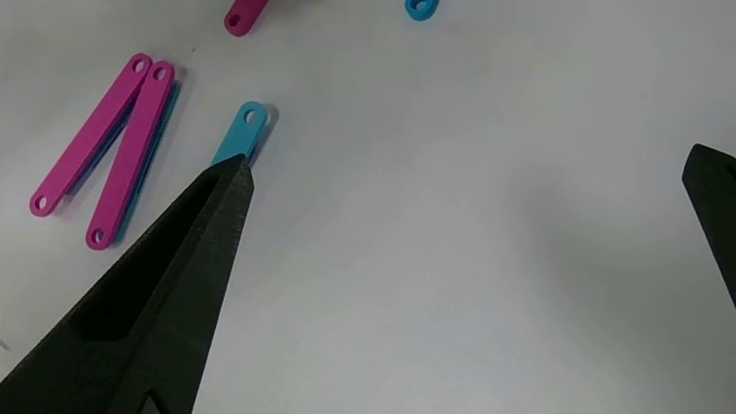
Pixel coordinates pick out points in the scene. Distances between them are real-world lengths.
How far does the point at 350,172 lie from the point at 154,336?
0.826 ft

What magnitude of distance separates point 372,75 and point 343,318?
14.3 cm

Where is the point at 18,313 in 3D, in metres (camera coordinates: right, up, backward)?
(-0.229, -0.070, -0.399)

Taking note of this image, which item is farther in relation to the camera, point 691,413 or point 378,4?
point 378,4

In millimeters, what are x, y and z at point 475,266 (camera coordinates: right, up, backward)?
(56, -31, -291)

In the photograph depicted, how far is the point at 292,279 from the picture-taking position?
0.328m

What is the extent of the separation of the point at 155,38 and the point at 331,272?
22.3cm

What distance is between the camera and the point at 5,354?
0.395 meters

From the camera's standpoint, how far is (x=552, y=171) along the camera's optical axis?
0.944 ft

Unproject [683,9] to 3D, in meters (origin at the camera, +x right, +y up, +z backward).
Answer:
(0.168, 0.105, -0.282)

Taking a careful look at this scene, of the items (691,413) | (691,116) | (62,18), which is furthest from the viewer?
(62,18)

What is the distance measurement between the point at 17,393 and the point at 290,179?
274 mm

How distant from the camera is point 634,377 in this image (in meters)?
0.252

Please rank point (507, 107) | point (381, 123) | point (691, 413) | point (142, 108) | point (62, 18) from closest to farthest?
point (691, 413)
point (507, 107)
point (381, 123)
point (142, 108)
point (62, 18)

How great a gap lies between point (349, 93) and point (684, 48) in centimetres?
18.9

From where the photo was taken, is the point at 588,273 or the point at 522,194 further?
the point at 522,194

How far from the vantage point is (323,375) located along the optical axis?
30.8 cm

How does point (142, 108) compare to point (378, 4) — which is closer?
point (378, 4)

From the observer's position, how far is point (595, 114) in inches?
11.28

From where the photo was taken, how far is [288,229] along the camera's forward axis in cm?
33.7

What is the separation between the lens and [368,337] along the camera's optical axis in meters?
0.304

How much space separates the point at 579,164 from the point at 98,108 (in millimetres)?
316

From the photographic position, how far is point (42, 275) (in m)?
0.398
